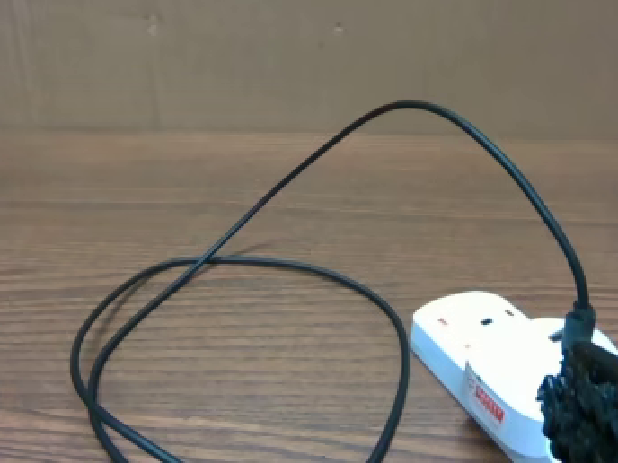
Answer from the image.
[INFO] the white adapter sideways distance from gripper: right 3.9 in
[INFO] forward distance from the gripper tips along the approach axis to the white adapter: 5.6 in
